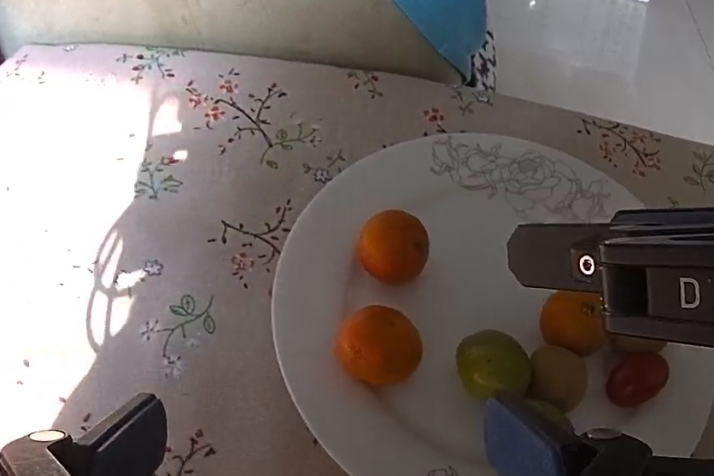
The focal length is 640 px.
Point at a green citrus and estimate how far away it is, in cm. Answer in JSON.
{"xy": [493, 365], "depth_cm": 23.4}
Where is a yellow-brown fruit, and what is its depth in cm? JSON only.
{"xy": [558, 375], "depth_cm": 23.4}
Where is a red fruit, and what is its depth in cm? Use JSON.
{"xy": [638, 379], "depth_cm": 23.9}
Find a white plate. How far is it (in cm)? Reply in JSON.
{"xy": [463, 190], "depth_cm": 31.2}
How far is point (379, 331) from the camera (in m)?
0.242
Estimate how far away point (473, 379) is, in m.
0.237
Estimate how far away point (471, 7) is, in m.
0.337
